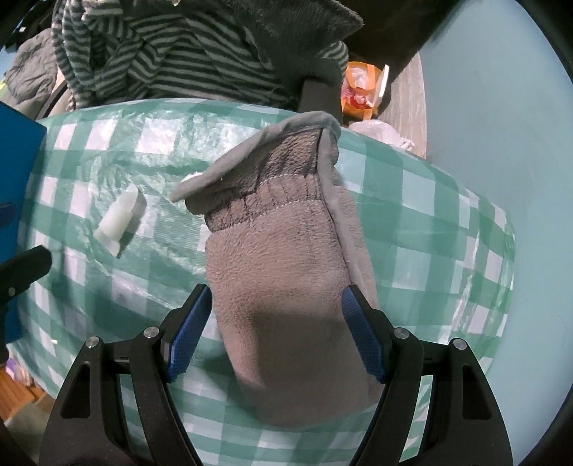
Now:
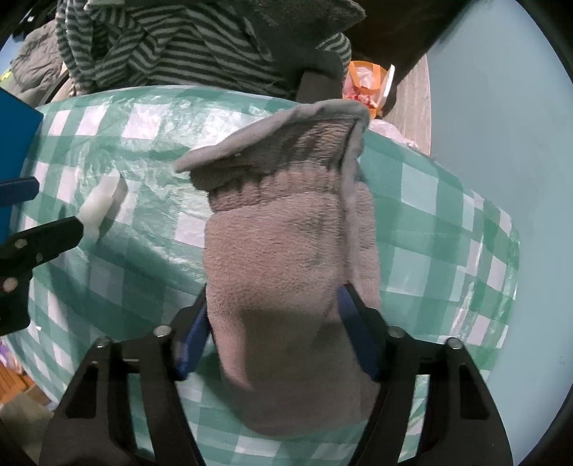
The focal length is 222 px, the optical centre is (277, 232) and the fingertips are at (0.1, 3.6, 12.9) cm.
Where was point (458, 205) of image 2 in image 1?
[454, 205]
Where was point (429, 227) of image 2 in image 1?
[428, 226]
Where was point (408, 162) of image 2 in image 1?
[406, 168]
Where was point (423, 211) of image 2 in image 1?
[421, 212]
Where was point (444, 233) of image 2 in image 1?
[442, 231]
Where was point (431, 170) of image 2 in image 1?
[428, 174]
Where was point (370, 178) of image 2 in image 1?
[371, 184]
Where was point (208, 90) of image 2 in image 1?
[218, 105]
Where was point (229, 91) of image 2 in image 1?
[239, 106]
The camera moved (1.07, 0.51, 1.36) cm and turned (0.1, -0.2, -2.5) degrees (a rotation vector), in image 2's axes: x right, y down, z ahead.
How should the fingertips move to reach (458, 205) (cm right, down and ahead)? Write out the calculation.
In image 1: (454, 205)
Lens distortion: too large to triangulate
Depth by eye ~ 13.7 cm
Right of the camera ~ 14.9 cm
Down from the camera ~ -2.2 cm
Offset = (right, down, depth) - fingertips = (14.9, -2.2, 13.7) - (0.1, 3.6, 12.9) = (14.8, -5.8, 0.8) cm
If I closed now, would that point be between the fingertips? no
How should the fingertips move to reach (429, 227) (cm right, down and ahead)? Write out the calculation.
In image 1: (428, 226)
Lens distortion: too large to triangulate
Depth by eye ~ 13.5 cm
Right of the camera ~ 11.2 cm
Down from the camera ~ -0.4 cm
Offset = (right, down, depth) - fingertips = (11.2, -0.4, 13.5) - (0.1, 3.6, 12.9) = (11.1, -4.0, 0.6) cm
If I closed now, would that point be between the fingertips? no
